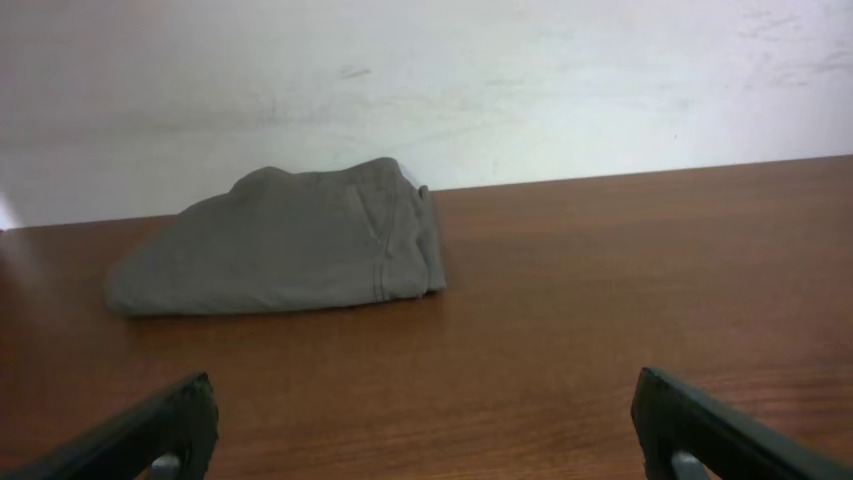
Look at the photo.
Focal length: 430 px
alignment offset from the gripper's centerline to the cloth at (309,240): left 0.125 meters; down 0.130 meters
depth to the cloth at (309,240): 0.460 meters
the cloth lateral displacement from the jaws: left 0.125 meters
